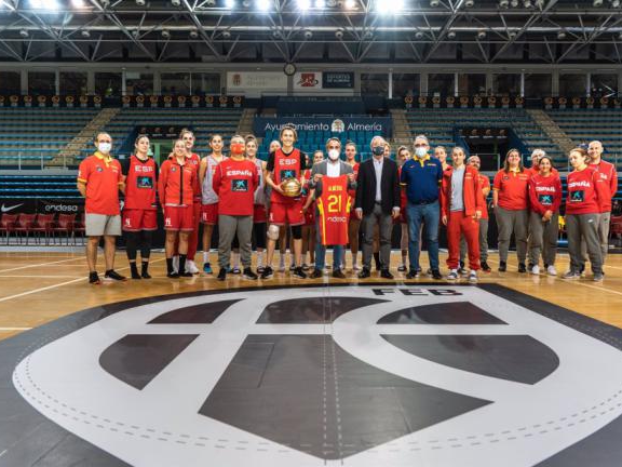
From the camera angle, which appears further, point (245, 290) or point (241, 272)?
point (241, 272)

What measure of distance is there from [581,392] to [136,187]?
4984 mm

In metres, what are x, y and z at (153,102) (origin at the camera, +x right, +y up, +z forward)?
(-7.21, 6.02, 23.16)

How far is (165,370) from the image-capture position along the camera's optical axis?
2390mm

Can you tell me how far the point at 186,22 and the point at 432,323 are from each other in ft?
63.8

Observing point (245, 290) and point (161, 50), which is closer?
point (245, 290)

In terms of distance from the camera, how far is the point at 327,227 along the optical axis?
18.7ft

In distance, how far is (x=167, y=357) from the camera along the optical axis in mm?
2604

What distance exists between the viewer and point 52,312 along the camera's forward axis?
151 inches

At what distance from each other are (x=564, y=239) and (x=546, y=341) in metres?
11.1

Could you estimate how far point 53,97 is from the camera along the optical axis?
23.2 m

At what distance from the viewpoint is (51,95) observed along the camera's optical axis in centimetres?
2347

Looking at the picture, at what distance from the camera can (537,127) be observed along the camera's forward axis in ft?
67.5

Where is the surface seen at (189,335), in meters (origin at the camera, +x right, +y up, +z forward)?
(-0.74, -0.62, 3.06)

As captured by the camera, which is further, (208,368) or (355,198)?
(355,198)

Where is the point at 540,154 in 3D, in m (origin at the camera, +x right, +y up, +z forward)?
(3.16, 1.09, 6.81)

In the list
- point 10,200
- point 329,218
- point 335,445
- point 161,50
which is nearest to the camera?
point 335,445

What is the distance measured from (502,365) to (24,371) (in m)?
2.29

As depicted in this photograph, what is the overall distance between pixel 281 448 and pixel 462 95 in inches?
944

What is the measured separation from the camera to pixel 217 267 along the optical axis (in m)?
7.21

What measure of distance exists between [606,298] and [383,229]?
2.35 meters

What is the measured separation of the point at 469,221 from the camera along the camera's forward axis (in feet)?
19.2

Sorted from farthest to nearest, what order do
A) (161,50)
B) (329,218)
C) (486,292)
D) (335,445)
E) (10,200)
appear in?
(161,50) > (10,200) > (329,218) > (486,292) > (335,445)
